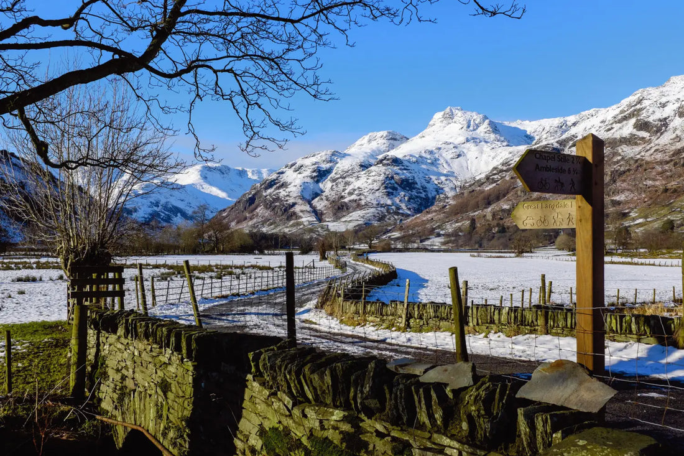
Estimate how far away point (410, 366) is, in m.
3.582
